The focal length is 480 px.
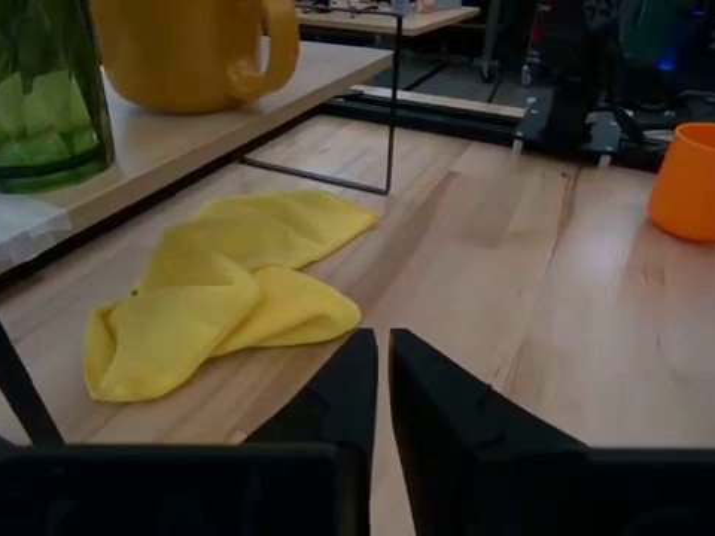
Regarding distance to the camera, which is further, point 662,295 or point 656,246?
point 656,246

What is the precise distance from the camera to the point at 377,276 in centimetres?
41.7

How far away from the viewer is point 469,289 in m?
0.40

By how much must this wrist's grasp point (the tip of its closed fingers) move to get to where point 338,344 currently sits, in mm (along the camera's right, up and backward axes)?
(-21, -35, -236)

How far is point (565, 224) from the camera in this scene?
497mm

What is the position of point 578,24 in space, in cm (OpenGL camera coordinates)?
(24.8, 27.3, -54.7)

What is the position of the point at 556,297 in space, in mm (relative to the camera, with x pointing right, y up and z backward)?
(163, -24, -399)

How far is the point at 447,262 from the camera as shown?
43.6cm

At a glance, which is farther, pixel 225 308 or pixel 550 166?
pixel 550 166

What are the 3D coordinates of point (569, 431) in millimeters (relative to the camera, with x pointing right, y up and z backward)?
(128, -99, -292)

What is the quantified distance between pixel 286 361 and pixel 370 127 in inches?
19.20

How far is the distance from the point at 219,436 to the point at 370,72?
322mm

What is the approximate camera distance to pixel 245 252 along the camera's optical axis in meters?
0.41

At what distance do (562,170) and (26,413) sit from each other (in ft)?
1.95

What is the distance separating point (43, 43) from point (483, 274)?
0.34 m

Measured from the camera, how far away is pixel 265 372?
12.71 inches

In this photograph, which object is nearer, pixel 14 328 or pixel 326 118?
pixel 14 328

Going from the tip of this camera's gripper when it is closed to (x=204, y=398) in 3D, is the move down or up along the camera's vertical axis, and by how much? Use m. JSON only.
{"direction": "down", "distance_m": 0.063}

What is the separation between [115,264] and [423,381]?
0.41 m

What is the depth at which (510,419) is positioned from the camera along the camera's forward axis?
6.5 centimetres

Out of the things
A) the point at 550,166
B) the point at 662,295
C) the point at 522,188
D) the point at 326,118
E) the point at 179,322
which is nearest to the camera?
the point at 179,322

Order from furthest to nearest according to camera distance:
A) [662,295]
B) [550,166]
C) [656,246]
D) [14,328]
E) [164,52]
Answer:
[550,166], [656,246], [662,295], [14,328], [164,52]

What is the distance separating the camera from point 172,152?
0.25 meters

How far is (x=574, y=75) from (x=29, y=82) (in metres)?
0.57

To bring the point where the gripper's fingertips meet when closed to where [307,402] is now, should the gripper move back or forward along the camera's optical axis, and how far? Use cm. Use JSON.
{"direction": "back", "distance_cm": 4.0}

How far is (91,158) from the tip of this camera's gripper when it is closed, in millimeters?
188

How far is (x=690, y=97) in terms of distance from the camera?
95.58 inches
